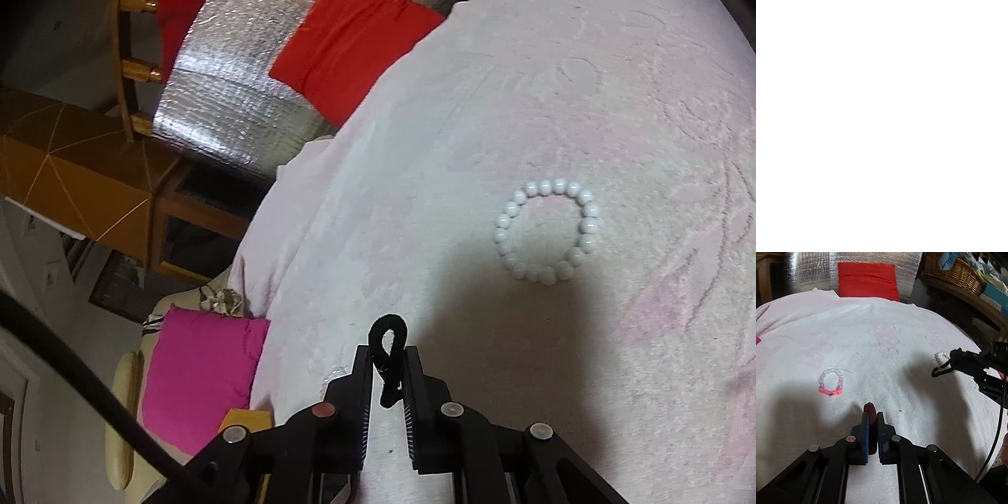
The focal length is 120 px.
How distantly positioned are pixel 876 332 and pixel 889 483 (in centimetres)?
29.4

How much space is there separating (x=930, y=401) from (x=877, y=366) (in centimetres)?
10.7

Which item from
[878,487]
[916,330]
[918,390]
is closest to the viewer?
[878,487]

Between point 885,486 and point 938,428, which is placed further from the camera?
point 938,428

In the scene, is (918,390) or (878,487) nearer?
(878,487)

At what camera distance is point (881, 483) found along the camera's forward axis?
0.321 ft

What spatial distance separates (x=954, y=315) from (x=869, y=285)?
73.7 cm

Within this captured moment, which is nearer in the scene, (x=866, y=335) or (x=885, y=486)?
(x=885, y=486)

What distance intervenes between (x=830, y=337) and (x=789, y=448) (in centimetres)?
22.9

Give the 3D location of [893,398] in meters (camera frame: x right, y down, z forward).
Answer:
(0.016, 0.030, 0.172)

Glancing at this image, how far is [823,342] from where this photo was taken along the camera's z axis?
227mm

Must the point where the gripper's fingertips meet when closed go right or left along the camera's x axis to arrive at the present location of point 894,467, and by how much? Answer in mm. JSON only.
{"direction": "right", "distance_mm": 31}

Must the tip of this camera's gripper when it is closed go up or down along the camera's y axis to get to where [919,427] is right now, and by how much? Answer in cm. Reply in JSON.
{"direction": "down", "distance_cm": 2.5}

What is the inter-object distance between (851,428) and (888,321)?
0.307 meters

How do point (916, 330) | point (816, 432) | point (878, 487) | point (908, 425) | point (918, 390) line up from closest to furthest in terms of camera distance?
point (878, 487) → point (816, 432) → point (908, 425) → point (918, 390) → point (916, 330)

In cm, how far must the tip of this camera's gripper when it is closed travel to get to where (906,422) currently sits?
5.5

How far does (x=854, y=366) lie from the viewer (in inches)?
7.98

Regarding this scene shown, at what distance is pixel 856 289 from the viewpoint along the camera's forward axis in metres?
0.541

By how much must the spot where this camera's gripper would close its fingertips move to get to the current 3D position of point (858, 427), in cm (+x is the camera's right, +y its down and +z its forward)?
(-0.6, -0.1, -3.5)

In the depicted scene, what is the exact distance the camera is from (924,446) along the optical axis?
13.2 cm

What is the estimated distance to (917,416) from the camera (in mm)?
159

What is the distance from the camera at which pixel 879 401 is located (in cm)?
16.7

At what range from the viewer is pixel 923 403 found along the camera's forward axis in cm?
17.4

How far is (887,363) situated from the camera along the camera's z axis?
0.711 feet

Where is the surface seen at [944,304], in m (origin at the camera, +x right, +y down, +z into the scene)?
(0.617, -0.703, 0.871)

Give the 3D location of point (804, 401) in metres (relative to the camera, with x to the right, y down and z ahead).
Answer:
(-0.111, 0.032, 0.143)

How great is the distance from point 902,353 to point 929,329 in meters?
0.212
